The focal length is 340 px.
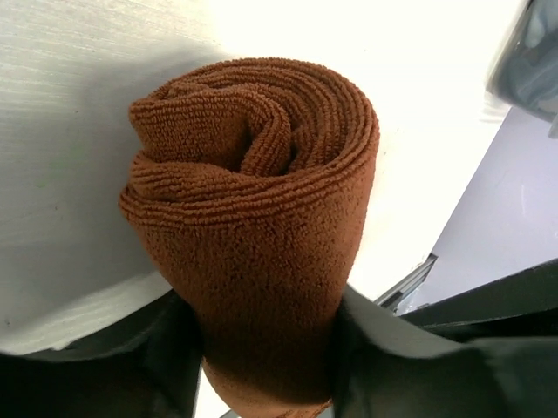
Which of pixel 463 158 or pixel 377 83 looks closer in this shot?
pixel 377 83

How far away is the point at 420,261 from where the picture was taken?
0.677 m

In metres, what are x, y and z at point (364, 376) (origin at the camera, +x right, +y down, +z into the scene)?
(0.016, 0.033, 0.067)

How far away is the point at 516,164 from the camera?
2.144 feet

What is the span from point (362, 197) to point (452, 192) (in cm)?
54.9

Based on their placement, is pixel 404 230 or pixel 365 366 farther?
pixel 404 230

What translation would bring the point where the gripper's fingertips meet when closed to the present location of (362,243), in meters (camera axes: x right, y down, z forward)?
(0.087, 0.008, 0.197)

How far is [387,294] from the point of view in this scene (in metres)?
0.584

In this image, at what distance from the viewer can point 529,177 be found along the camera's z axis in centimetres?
64.4

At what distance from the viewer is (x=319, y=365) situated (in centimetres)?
10.3

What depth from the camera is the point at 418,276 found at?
2.365 ft

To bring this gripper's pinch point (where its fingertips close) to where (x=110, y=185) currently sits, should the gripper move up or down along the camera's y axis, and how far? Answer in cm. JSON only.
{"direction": "up", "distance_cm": 3.3}

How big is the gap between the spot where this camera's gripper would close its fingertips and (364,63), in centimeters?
12.9

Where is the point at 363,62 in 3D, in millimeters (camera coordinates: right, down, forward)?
(44, -84, 190)

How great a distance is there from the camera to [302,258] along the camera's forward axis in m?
0.078

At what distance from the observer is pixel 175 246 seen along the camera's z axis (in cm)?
7.8

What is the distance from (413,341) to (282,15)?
0.126m

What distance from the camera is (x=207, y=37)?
115mm

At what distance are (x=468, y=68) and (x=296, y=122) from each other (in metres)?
0.319

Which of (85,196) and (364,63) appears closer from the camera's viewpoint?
(85,196)

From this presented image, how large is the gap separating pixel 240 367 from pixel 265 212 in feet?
0.178

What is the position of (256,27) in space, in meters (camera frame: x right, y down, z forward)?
(-0.011, -0.069, 0.127)

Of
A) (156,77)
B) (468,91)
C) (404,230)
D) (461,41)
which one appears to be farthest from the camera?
(404,230)

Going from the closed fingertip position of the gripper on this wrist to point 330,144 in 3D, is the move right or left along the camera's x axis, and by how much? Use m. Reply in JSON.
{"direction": "right", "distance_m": 0.019}

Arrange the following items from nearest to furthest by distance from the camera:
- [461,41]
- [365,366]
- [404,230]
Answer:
1. [365,366]
2. [461,41]
3. [404,230]

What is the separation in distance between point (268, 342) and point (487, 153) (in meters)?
0.735

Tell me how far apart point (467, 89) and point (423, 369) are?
38.9 centimetres
